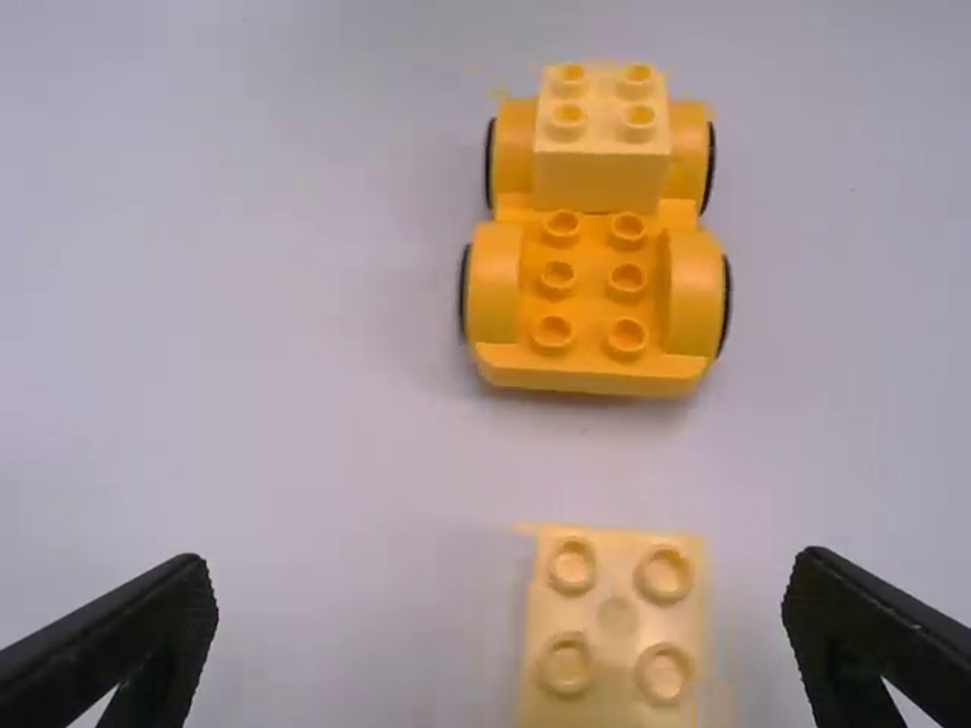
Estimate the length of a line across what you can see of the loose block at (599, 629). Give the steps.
Real size ≈ 3.1 cm
Endpoints: (523, 624), (704, 637)
Size in pixels = √((704 - 523)² + (637 - 624)²) = 181 px
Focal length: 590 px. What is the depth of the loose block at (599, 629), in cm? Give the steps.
Depth = focal length × real size / size in pixels = 590 × 3.1 / 181 = 10.1 cm
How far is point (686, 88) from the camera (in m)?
0.208
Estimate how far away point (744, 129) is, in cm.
19.5
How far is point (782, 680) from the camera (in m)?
0.114
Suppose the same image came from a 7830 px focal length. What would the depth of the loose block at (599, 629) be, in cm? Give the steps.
Depth = focal length × real size / size in pixels = 7830 × 3.1 / 181 = 134.1 cm
